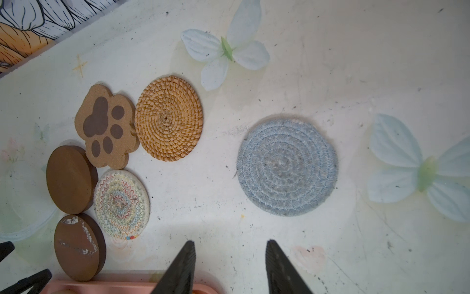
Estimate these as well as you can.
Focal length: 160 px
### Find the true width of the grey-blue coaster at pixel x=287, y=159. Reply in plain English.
My estimate is 103 mm.

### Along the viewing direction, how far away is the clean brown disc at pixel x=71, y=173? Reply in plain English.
The clean brown disc at pixel x=71, y=173 sits about 275 mm away.

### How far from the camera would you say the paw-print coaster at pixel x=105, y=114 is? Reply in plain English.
I'd estimate 253 mm.

